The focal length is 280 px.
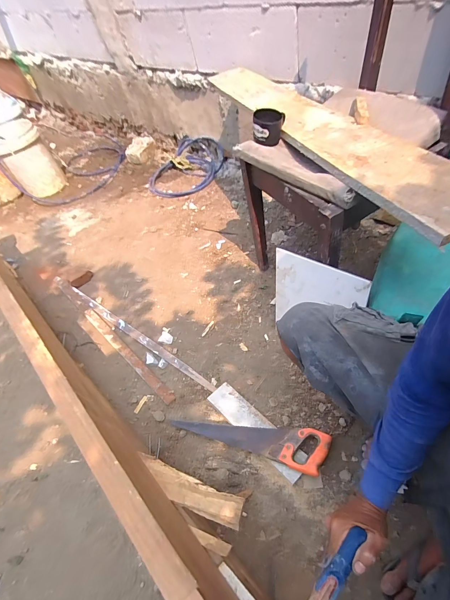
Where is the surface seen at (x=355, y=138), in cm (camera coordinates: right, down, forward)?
(31.6, -35.8, 71.9)

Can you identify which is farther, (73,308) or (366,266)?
(73,308)

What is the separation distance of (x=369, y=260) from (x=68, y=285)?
123.1 cm

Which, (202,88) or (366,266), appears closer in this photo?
(366,266)

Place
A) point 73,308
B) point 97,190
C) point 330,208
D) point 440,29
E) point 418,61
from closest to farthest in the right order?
point 330,208
point 440,29
point 418,61
point 73,308
point 97,190

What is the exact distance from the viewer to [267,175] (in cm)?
82.5

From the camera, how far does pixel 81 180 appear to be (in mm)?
1992

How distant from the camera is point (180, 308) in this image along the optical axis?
1157 millimetres

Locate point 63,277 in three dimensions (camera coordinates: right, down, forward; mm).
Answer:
(-676, -54, 1401)

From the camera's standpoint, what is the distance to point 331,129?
2.569ft

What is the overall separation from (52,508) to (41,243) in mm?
1264

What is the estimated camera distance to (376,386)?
450 millimetres

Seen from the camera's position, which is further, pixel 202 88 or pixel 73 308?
pixel 202 88

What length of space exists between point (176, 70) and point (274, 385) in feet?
4.972

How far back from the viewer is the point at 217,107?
1.554 m

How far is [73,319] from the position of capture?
122.0cm

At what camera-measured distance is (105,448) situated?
0.531 m

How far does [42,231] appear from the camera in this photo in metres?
1.710

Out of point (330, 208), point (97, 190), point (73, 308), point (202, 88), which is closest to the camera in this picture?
point (330, 208)

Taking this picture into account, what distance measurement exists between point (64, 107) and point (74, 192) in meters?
0.915

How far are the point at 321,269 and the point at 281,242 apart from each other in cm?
56.1

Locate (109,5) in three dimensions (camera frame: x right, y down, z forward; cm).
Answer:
(-44.1, -116.7, 155.7)

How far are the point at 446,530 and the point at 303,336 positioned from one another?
1.275ft
